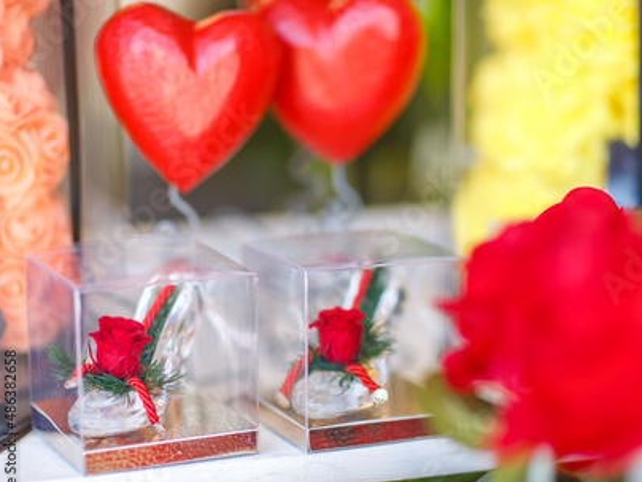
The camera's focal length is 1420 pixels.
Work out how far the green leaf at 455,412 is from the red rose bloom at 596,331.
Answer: 71 mm
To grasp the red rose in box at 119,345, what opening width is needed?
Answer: 28 mm
